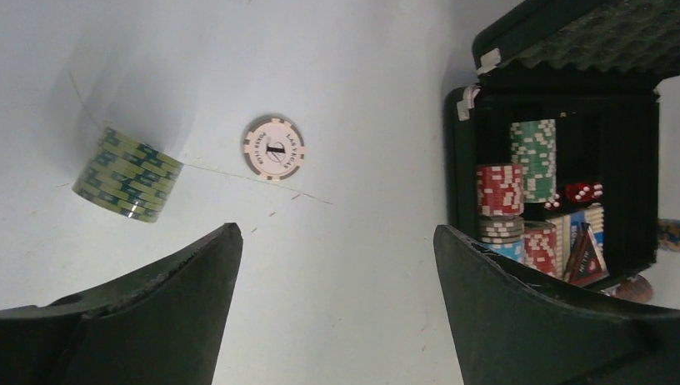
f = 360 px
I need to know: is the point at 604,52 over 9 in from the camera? Yes
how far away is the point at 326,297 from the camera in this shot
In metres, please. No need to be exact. It's roughly 0.26 m from the lens.
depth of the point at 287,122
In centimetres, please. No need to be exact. Its depth is about 23 cm.
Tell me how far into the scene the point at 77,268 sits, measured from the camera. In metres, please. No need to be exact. That's 0.19 m.
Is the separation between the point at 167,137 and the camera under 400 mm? Yes
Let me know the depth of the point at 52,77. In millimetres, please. About 177 mm from the camera.
